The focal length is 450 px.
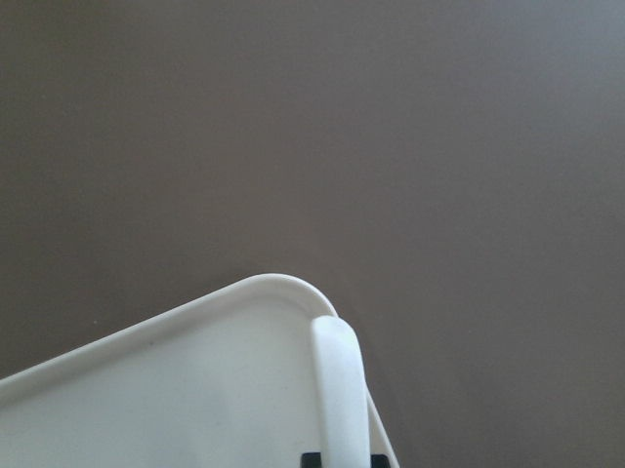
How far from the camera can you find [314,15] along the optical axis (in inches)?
8.62

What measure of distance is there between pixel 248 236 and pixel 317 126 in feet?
0.200

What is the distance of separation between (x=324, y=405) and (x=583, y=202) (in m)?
0.163

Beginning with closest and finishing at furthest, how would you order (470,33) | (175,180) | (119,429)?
(119,429) → (175,180) → (470,33)

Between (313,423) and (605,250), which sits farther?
(605,250)

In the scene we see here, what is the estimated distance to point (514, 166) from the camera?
22.0cm

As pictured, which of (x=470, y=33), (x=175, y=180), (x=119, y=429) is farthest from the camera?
(x=470, y=33)

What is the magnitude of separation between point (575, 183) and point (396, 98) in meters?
0.097

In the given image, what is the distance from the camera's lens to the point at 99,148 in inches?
7.78

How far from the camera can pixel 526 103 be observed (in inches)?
8.90

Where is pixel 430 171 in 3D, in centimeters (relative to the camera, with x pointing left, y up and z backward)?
(-5.5, 3.1, -21.4)

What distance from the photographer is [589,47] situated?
23.5cm

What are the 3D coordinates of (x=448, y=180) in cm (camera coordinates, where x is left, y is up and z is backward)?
(-6.4, 2.6, -21.4)

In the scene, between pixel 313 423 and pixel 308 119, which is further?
pixel 308 119

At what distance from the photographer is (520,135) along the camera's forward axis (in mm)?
223

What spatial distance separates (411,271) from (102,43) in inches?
6.84

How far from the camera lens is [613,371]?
0.209m

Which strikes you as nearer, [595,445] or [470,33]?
[595,445]

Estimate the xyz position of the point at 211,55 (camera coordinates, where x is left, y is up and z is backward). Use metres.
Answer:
(0.047, 0.084, -0.210)

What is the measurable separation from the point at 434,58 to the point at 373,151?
59 mm

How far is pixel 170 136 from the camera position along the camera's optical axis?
0.663 ft

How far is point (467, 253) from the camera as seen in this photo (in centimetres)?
21.0

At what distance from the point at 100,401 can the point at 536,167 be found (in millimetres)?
220
